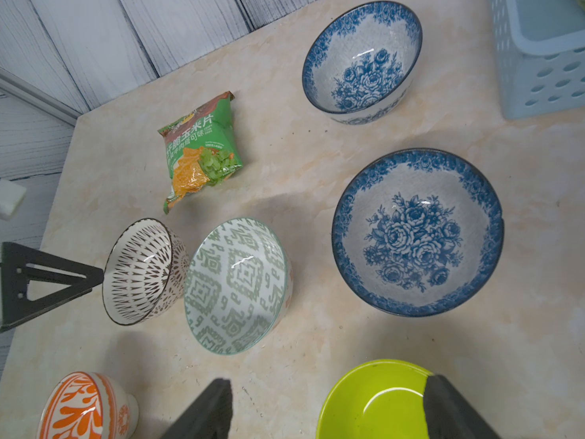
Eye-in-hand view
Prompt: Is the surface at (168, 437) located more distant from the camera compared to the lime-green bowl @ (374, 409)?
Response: no

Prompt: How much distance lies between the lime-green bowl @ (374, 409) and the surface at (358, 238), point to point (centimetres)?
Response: 12.8 centimetres

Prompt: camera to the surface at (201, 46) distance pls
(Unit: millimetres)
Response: 498 millimetres

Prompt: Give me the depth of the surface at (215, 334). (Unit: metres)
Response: 0.265 metres

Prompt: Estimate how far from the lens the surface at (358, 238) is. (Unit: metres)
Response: 0.232 metres

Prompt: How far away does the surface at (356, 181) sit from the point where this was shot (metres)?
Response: 0.219 metres

